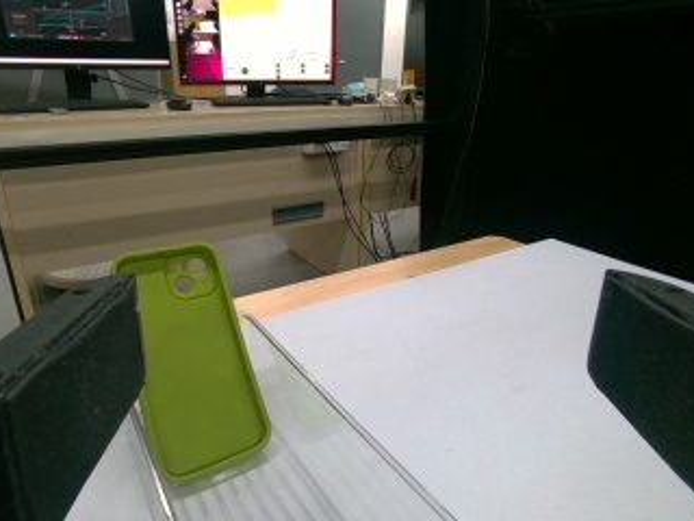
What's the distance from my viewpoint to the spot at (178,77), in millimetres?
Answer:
1708 millimetres.
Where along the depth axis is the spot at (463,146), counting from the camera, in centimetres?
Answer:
158.8 centimetres.
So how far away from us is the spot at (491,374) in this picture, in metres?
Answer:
0.414 metres.
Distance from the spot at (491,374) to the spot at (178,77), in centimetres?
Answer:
168.8 centimetres.
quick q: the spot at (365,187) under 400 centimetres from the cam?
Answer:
Yes.
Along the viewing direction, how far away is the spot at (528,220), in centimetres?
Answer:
173.4 centimetres.
